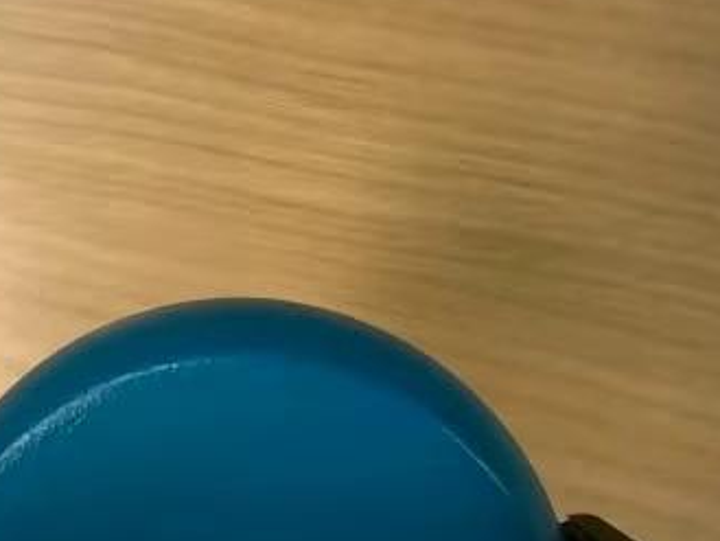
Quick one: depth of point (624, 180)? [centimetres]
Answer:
Roughly 21.3 cm from the viewpoint.
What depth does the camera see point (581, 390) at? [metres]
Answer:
I'd estimate 0.216 m.
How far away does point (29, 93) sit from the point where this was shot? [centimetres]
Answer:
Depth: 19.4 cm.
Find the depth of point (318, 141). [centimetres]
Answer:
Point (318, 141) sits about 20.3 cm away.
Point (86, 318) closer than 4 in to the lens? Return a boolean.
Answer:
false
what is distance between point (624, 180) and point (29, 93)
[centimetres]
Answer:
Close to 14.4 cm.
